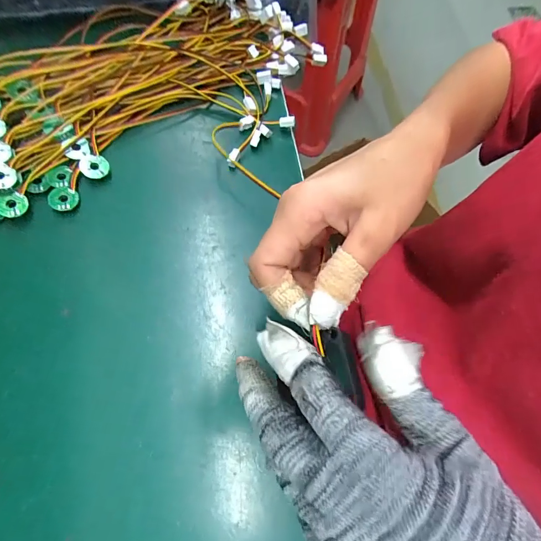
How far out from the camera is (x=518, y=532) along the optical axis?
0.426 ft

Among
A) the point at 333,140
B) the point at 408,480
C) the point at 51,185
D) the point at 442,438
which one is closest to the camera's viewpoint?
the point at 408,480

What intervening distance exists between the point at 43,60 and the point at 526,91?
0.364 meters

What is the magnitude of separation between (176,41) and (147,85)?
4.8 cm

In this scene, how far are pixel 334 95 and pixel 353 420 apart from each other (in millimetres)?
1286

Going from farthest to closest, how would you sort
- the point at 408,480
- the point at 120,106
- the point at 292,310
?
the point at 120,106
the point at 292,310
the point at 408,480

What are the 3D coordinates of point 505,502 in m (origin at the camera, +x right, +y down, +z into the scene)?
(0.090, 0.089, 0.135)

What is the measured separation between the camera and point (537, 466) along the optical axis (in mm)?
203

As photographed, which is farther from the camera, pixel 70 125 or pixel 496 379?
pixel 70 125

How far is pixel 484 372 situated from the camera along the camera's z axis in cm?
25.3

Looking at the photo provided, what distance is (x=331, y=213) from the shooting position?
0.578 feet

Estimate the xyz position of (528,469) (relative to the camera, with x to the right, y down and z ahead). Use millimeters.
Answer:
(152, 117, 208)

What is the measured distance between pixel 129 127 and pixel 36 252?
12.9cm

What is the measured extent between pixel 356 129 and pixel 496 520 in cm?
148.4

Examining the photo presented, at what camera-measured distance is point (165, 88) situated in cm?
32.3

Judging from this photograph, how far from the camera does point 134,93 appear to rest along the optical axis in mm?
316

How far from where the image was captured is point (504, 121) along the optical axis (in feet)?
0.929

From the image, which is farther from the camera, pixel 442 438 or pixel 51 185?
pixel 51 185

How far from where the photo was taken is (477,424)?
25.2cm

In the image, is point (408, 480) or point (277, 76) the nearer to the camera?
point (408, 480)

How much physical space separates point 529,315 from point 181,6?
0.375m

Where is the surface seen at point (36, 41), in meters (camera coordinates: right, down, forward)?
(-0.223, -0.218, 0.350)

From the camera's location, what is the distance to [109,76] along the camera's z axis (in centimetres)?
31.2
